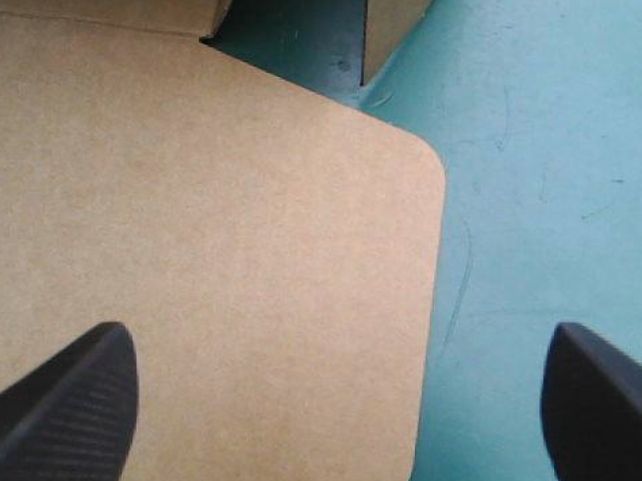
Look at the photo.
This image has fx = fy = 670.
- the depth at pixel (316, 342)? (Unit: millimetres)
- Pixel (316, 342) sits about 221 mm away.
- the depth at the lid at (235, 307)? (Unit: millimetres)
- The lid at (235, 307) sits about 225 mm away.
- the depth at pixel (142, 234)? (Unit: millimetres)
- Pixel (142, 234) sits about 231 mm away.
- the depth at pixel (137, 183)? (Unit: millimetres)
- Pixel (137, 183) sits about 236 mm away.
